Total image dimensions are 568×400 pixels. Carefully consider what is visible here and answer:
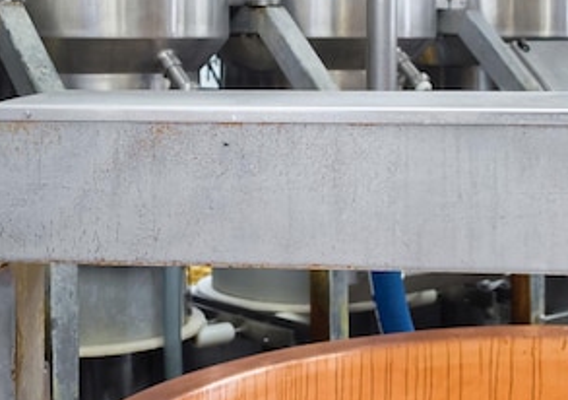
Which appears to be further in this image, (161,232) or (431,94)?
(431,94)

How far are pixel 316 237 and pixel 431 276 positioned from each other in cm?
213

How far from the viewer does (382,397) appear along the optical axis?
154cm

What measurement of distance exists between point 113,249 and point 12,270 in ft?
0.61

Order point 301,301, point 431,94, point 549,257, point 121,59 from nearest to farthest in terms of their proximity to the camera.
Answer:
point 549,257 → point 431,94 → point 121,59 → point 301,301

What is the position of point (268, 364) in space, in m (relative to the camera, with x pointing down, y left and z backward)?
(0.19, 0.02, -1.44)

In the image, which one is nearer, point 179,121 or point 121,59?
point 179,121

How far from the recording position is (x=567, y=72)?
3.16m

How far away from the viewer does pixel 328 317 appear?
239cm

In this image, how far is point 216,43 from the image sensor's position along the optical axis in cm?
237

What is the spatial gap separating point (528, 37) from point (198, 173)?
2.50 m

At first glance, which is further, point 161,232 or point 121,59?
point 121,59

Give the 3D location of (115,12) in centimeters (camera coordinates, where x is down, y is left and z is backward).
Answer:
(-33, 30, -216)

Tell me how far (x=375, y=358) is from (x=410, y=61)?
1.43 meters

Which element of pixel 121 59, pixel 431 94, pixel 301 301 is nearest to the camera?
pixel 431 94

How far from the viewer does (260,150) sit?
2.53 ft

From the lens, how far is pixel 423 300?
119 inches

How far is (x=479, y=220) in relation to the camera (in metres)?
0.76

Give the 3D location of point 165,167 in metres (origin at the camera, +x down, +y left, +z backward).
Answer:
(-0.02, 0.08, -0.78)

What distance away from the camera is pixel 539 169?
2.48 ft

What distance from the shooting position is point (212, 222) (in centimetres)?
77

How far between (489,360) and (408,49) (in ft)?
4.86

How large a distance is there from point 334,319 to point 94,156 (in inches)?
63.7
